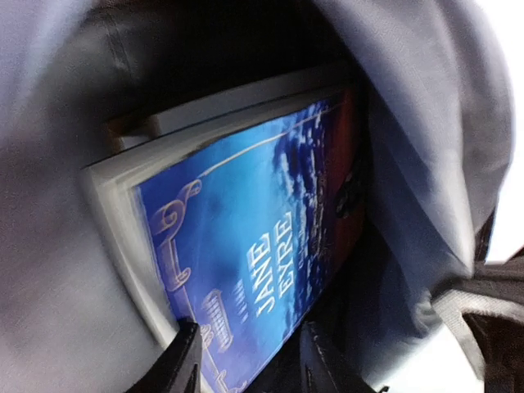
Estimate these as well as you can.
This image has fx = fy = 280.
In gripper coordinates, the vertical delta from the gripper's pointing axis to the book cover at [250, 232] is three centimetres up.
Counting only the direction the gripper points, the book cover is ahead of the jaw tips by three centimetres.
